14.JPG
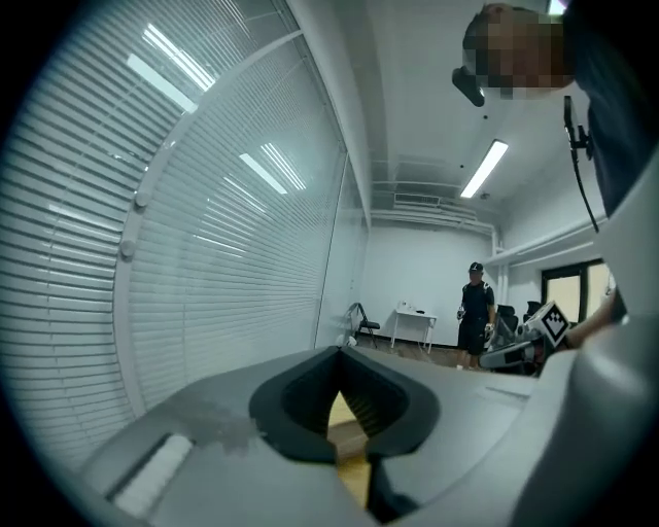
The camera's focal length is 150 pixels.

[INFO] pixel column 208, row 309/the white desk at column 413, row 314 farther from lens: The white desk at column 413, row 314
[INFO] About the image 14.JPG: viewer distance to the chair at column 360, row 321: 2.90m
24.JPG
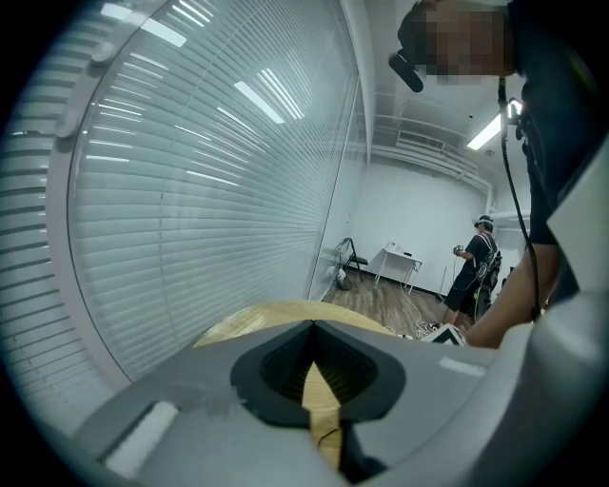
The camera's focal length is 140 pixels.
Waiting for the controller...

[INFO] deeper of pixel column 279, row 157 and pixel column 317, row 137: Pixel column 317, row 137
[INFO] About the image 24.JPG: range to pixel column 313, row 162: 0.61m
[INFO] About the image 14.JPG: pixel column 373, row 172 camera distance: 2.73m
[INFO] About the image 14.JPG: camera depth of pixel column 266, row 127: 0.44m
